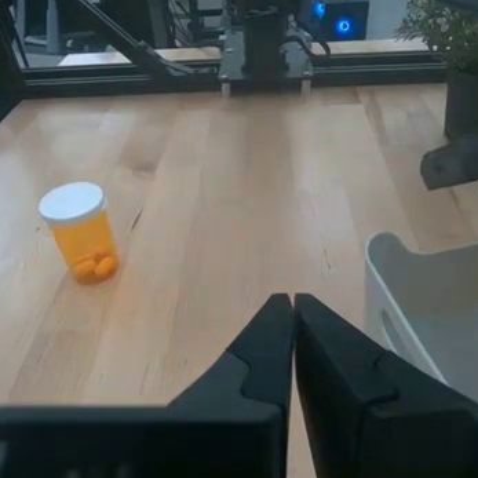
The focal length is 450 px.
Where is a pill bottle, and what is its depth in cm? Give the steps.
Location: (75, 203)
Edge pixels: (63, 186), (108, 276)
Span in pixels = sqrt((108 - 63)^2 + (276 - 186)^2) = 101 px
Real span ≈ 7.5 cm
Depth = focal length * real span / span in pixels = 450 * 7.5 / 101 = 33.4 cm
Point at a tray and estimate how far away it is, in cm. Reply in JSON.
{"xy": [460, 300], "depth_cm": 30.4}
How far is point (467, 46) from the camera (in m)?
0.367
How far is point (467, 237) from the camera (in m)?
0.359
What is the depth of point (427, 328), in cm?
29.4
